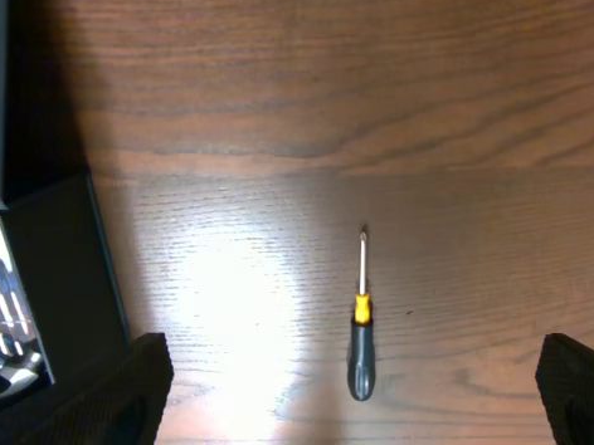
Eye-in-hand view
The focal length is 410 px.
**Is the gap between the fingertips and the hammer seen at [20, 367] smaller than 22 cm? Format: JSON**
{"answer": false}

